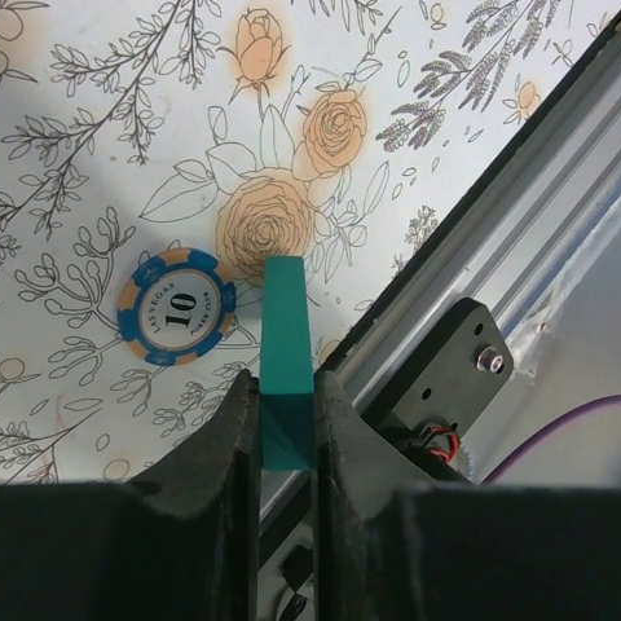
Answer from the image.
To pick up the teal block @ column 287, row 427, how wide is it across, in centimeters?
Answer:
1.3 cm wide.
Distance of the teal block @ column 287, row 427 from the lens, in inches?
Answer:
Estimated at 5.4 in.
